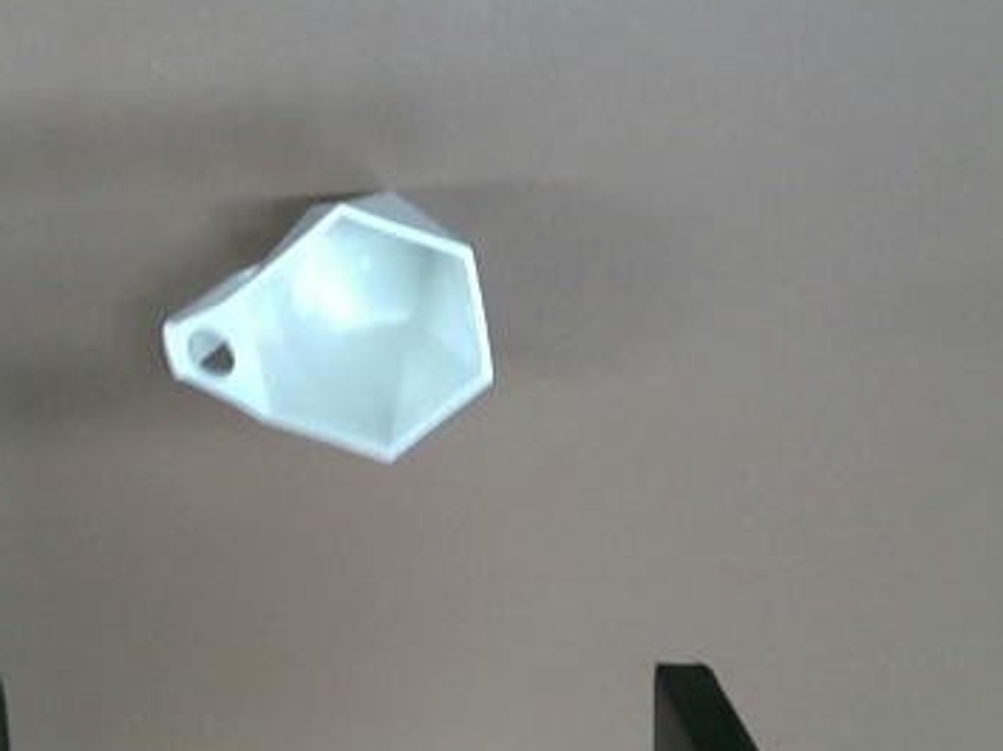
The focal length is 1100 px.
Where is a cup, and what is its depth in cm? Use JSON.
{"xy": [355, 327], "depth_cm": 42.4}
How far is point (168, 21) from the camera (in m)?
0.42
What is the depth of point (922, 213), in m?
0.44
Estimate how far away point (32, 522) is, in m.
0.47
